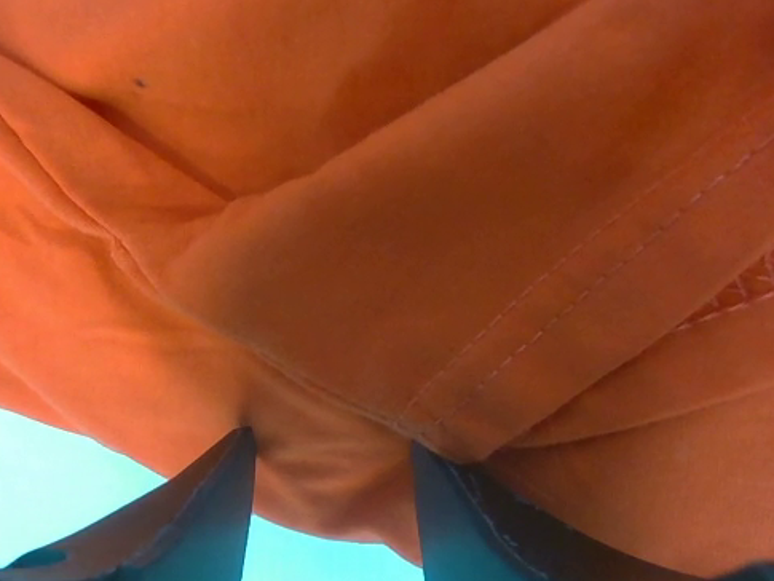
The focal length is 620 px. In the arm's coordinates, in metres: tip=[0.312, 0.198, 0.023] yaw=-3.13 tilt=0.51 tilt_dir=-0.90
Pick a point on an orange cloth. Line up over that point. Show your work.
Orange cloth: at (356, 222)
Going straight down, the gripper lands at: (329, 446)
Gap right in the image ≈ 0.006 m
Gap up in the image ≈ 0.054 m
Image right, in the arm's axes = (cos(yaw), sin(yaw)) = (cos(-3.13), sin(-3.13)) = (-1.000, -0.012)
Image up, in the arm's axes = (-sin(yaw), cos(yaw)) = (0.012, -1.000)
Move = gap right × image right + gap up × image up = 0.006 × (-1.000, -0.012) + 0.054 × (0.012, -1.000) = (-0.005, -0.054) m
Goal = tip + move = (0.312, 0.198) + (-0.005, -0.054) = (0.307, 0.144) m
Distance to move = √((-0.005)² + (-0.054)²) = 0.054 m
Already lined up (within 0.02 m)? 0.054 ≥ 0.02, so no
